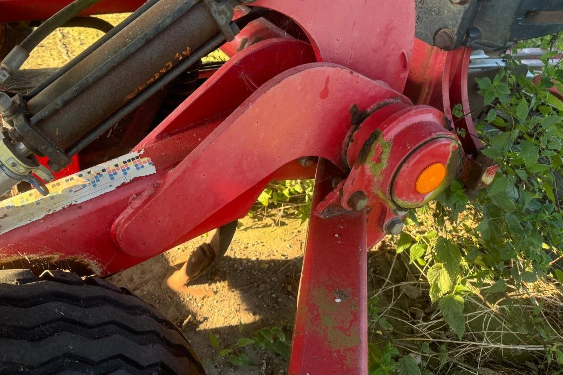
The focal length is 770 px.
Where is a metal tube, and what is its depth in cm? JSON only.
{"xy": [122, 70], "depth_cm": 125.0}
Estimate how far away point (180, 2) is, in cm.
124.4
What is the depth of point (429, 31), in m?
1.524
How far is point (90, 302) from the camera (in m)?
1.261
